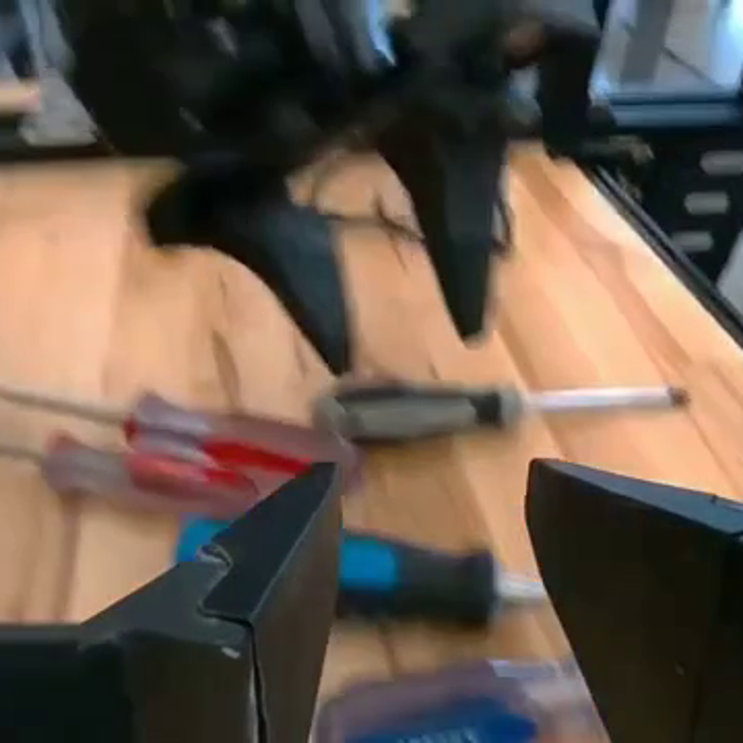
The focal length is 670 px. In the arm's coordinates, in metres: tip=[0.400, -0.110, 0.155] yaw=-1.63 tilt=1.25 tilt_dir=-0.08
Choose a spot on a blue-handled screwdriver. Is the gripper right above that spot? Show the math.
Blue-handled screwdriver: at (407, 580)
Where the gripper would land: below the image
Offset right in the image ≈ 0.003 m
Offset up in the image ≈ 0.071 m
Image right, in the arm's axes = (cos(yaw), sin(yaw)) = (cos(-1.63), sin(-1.63)) = (-0.059, -0.998)
Image up, in the arm's axes = (-sin(yaw), cos(yaw)) = (0.998, -0.059)
Move = offset right × image right + offset up × image up = 0.003 × (-0.059, -0.998) + 0.071 × (0.998, -0.059) = (0.071, -0.007) m
New position = tip + move = (0.400, -0.110) + (0.071, -0.007) = (0.471, -0.117) m
Length of the move = √(0.071² + (-0.007)²) = 0.071 m
Lined up (within 0.02 m)? 0.071 ≥ 0.02, so no
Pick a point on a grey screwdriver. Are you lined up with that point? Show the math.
Grey screwdriver: at (393, 411)
Where the gripper would land: below the image
Offset right in the image ≈ -0.002 m
Offset up in the image ≈ 0.162 m
Image right, in the arm's axes = (cos(yaw), sin(yaw)) = (cos(-1.63), sin(-1.63)) = (-0.059, -0.998)
Image up, in the arm's axes = (-sin(yaw), cos(yaw)) = (0.998, -0.059)
Move = offset right × image right + offset up × image up = -0.002 × (-0.059, -0.998) + 0.162 × (0.998, -0.059) = (0.162, -0.008) m
New position = tip + move = (0.400, -0.110) + (0.162, -0.008) = (0.562, -0.118) m
Length of the move = √(0.162² + (-0.008)²) = 0.162 m
Lined up (within 0.02 m)? 0.162 ≥ 0.02, so no
